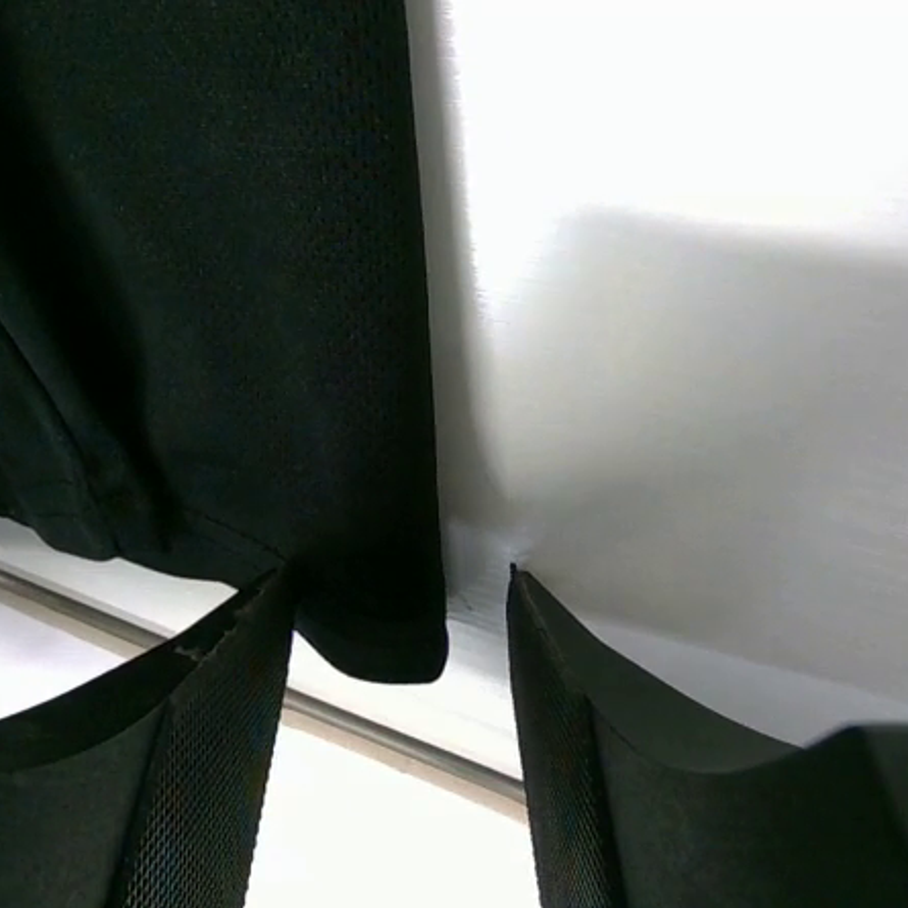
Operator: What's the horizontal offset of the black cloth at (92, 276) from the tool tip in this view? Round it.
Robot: left by 0.06 meters
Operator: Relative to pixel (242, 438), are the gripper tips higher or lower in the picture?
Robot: lower
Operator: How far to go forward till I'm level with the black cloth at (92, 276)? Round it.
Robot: 0.04 meters
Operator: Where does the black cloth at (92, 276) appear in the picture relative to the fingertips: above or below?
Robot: above
